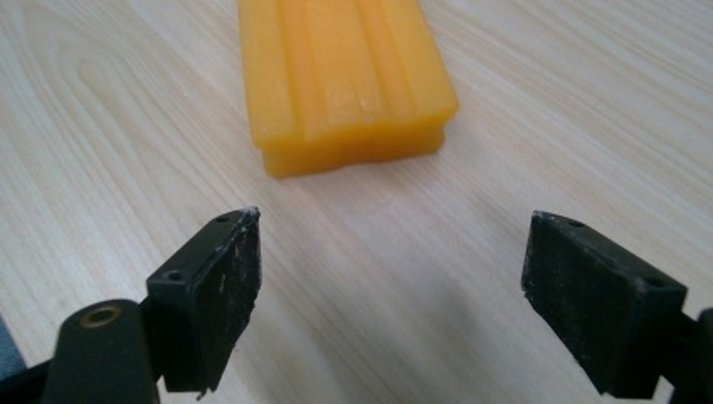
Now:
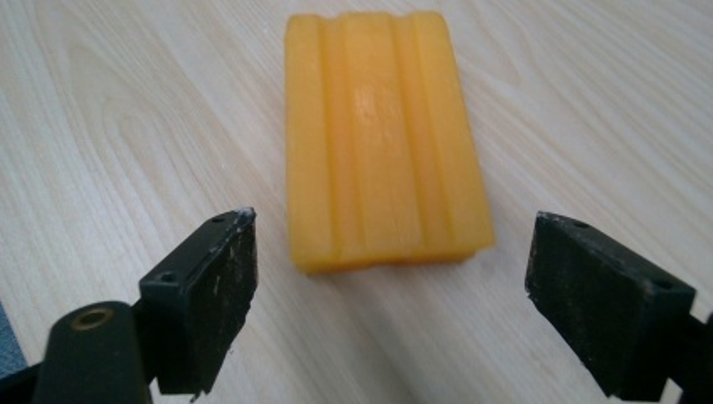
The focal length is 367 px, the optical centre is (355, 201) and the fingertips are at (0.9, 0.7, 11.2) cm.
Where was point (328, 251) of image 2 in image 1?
[291, 128]
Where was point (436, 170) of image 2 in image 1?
[394, 53]
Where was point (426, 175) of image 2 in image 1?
[384, 58]
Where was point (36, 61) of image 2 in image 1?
out of view
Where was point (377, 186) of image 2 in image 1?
[335, 68]
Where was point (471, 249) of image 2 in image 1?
[437, 121]
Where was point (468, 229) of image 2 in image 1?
[430, 95]
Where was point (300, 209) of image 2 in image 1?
[258, 95]
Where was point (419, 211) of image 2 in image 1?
[379, 85]
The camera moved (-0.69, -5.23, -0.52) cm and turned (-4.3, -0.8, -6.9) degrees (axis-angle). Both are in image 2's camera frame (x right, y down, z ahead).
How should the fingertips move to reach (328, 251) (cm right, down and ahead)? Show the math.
Match in image 1: (291, 128)
Lens distortion: small
Corrected for the turn = (291, 128) rotated by (4.3, 0.8, 6.9) degrees = (306, 92)
Parallax in y = 92 - 251 = -159 px
Pixels from centre = 92 - 201 = -109 px
Depth = (focal length * move down - pixels from centre * move ahead) / parallax = (367 * (-5.23) - (-109) * (-0.52)) / (-159) = (-1919.41 - 56.68) / (-159) = -1976.09 / (-159) = 12.4 cm
Right of the camera = (x - centre x) * depth / focal length = (328 - 355) * 12.4 / 367 = -0.9 cm
Down from the camera = (y - centre y) * depth / focal length = (251 - 201) * 12.4 / 367 = 1.7 cm
Offset = (right, down, depth) - fingertips = (-0.9, 1.7, 12.4) - (0.9, 0.7, 11.2) = (-1.8, 1.0, 1.2) cm
Is that point where the fingertips would close? maybe
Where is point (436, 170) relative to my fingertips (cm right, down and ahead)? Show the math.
Match in image 1: (394, 53)
Lens distortion: small
Corrected for the turn = (394, 53) rotated by (4.3, 0.8, 6.9) degrees = (420, 26)
Parallax in y = 26 - 170 = -144 px
Pixels from centre = 26 - 201 = -175 px
Depth = (focal length * move down - pixels from centre * move ahead) / parallax = (367 * (-5.23) - (-175) * (-0.52)) / (-144) = (-1919.41 - 91) / (-144) = -2010.41 / (-144) = 14.0 cm
Right of the camera = (x - centre x) * depth / focal length = (436 - 355) * 14.0 / 367 = 3.1 cm
Down from the camera = (y - centre y) * depth / focal length = (170 - 201) * 14.0 / 367 = -1.2 cm
Offset = (right, down, depth) - fingertips = (3.1, -1.2, 14.0) - (0.9, 0.7, 11.2) = (2.2, -1.9, 2.8) cm
Is that point where the fingertips would close? no
